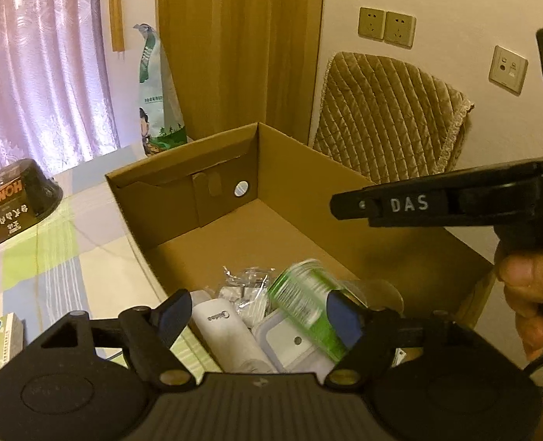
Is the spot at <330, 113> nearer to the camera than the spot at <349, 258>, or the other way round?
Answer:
Closer: the spot at <349, 258>
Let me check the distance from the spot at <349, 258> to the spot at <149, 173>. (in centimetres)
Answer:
Approximately 25.4 cm.
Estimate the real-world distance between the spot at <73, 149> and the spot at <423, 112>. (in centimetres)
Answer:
Around 146.0 cm.
